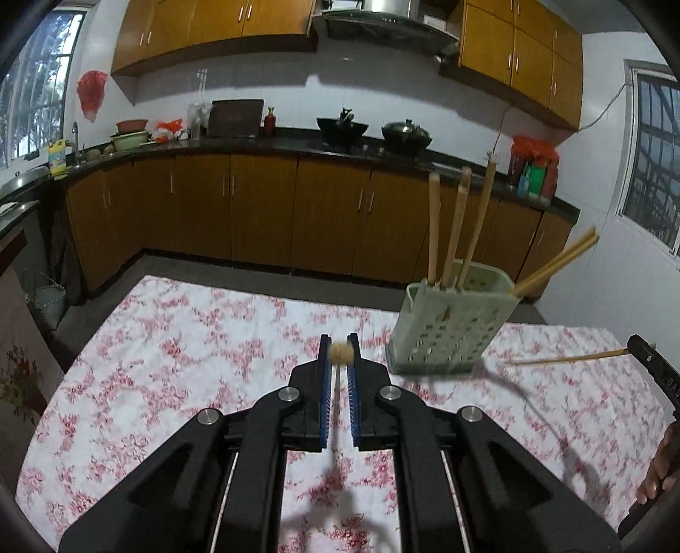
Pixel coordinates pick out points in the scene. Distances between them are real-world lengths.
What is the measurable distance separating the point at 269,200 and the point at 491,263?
1442mm

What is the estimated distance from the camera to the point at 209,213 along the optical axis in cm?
140.9

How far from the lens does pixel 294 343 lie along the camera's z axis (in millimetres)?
346

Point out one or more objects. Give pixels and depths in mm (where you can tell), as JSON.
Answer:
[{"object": "pale green perforated holder", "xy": [451, 330], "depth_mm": 280}, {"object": "chopstick", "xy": [340, 353]}]

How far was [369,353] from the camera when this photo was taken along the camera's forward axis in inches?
13.76

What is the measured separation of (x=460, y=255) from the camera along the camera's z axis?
1509mm

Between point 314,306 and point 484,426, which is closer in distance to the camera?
point 484,426

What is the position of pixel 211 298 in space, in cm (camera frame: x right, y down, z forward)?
(-20.6, 3.7, 38.9)

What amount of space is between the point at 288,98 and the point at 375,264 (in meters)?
1.322

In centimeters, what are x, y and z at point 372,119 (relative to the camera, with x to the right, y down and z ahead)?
(23.6, -110.5, 160.6)

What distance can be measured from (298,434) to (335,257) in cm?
149.9

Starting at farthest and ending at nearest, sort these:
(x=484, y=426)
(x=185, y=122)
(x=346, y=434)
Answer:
(x=185, y=122), (x=346, y=434), (x=484, y=426)

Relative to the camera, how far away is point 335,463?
21.2cm

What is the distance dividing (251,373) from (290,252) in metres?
1.294

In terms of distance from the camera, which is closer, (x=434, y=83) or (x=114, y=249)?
(x=114, y=249)

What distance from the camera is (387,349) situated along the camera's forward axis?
356mm

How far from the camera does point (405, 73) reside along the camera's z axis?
1.410 metres

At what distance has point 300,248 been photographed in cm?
153.1
